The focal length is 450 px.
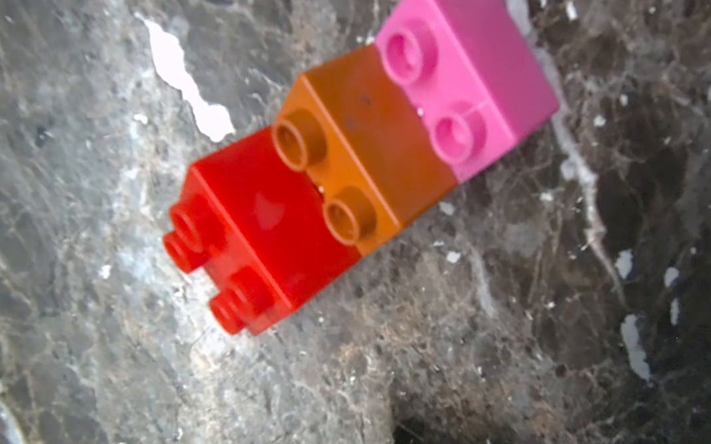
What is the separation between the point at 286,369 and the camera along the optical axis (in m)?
0.124

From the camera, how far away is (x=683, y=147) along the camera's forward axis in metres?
0.110

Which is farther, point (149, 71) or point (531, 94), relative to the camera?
point (149, 71)

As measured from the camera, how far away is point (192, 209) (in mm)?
89

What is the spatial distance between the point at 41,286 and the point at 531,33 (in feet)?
0.467

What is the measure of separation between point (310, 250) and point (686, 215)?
0.323ft

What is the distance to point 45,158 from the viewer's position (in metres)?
0.128

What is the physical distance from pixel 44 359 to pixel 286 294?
0.292ft

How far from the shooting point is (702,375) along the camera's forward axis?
0.111 metres

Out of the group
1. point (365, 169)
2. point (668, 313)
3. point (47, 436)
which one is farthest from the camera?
point (47, 436)

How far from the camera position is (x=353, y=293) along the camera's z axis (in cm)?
12.1

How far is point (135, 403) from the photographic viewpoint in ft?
0.423

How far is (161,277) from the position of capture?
127 millimetres

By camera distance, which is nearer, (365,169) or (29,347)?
(365,169)

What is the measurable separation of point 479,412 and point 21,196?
13.4 centimetres

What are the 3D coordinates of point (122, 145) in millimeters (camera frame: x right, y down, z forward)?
(-59, -17, 126)

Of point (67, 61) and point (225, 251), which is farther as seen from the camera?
point (67, 61)

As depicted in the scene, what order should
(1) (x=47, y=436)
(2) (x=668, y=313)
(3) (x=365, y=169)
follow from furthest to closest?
(1) (x=47, y=436), (2) (x=668, y=313), (3) (x=365, y=169)

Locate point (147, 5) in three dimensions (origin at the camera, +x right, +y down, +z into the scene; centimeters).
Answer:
(-5.0, -4.8, 12.4)

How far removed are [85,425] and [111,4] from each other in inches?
4.13

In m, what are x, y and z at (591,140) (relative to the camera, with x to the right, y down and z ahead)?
(0.061, -0.019, 0.113)

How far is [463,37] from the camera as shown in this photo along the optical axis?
8.2 centimetres
